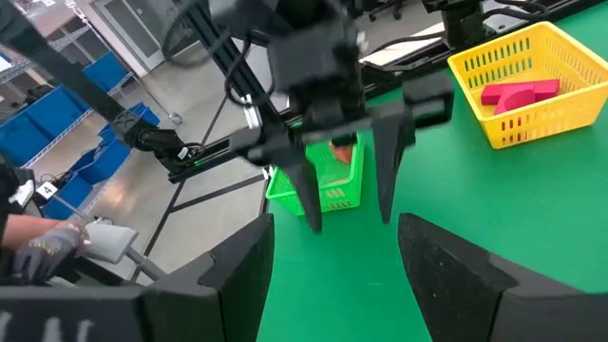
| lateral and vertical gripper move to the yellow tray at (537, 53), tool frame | right by 273 mm, up by 62 mm |
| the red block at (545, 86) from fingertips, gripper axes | right by 253 mm, up by 27 mm, forward by 251 mm |
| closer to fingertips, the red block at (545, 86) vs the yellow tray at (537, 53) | the red block |
